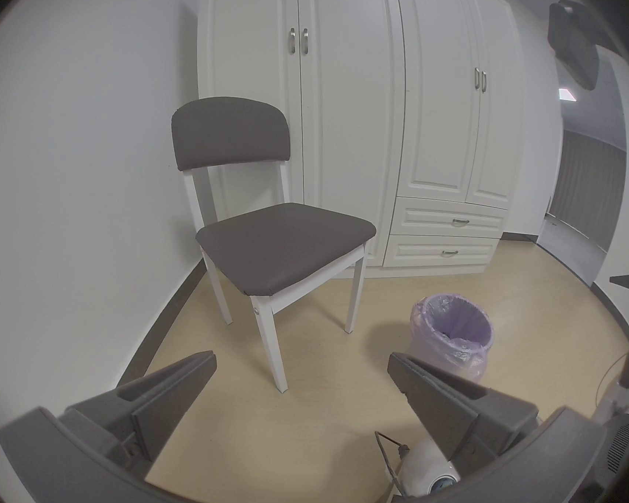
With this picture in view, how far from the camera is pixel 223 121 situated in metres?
0.45

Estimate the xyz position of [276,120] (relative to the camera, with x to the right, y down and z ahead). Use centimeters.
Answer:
(-12.3, -44.5, 56.8)

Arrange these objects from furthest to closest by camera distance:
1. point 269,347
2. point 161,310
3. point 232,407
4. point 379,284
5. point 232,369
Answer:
point 379,284, point 161,310, point 232,369, point 232,407, point 269,347

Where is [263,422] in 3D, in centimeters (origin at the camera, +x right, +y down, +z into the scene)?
(-13.5, 47.9, 40.3)

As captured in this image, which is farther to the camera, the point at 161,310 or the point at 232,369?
the point at 161,310

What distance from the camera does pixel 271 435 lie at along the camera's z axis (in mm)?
371

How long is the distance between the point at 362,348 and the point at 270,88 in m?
1.01

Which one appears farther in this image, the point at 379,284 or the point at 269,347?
the point at 379,284

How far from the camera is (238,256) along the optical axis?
34.3 centimetres

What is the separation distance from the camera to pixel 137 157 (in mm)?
493

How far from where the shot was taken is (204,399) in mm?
434

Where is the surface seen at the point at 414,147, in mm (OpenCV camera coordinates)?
(418, -429, 689)

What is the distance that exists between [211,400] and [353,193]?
915mm

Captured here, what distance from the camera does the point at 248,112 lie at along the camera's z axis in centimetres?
49.0

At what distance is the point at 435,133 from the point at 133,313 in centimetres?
135.9

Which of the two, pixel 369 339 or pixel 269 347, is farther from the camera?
pixel 369 339

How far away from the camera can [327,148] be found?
690 mm

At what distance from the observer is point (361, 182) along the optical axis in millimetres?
759

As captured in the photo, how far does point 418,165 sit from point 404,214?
221 millimetres

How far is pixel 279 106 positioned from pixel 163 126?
0.54 meters

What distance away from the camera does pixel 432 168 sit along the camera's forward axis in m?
0.73

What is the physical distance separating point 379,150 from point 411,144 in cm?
14.4

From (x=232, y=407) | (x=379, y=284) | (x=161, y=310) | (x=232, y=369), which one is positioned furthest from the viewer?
(x=379, y=284)
